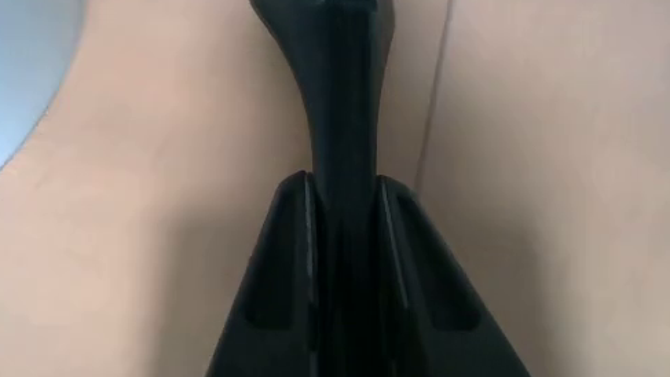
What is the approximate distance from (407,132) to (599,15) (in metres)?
0.097

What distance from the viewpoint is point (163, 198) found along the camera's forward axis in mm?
151

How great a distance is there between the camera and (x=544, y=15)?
18.8cm

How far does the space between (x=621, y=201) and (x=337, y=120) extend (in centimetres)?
10.3

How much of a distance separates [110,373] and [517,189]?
144 millimetres

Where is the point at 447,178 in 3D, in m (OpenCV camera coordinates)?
(0.039, -0.003, 0.158)

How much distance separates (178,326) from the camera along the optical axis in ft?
0.447

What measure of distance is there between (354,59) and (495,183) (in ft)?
0.219

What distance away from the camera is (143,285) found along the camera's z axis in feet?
0.463

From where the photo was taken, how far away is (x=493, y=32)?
18.5 cm

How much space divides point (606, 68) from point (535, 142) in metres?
0.046

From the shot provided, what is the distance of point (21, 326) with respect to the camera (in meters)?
0.135

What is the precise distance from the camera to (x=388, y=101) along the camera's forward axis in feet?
0.555

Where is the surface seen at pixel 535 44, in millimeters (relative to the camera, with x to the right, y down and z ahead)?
(78, -56, 182)

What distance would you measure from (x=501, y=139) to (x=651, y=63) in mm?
69

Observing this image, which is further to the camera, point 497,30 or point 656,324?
point 497,30

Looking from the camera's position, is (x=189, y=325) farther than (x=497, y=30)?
No

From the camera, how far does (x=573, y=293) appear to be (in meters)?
0.143

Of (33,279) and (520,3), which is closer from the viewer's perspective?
(33,279)

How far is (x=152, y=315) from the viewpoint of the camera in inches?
5.41

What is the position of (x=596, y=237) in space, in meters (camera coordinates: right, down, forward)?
(0.085, 0.016, 0.151)
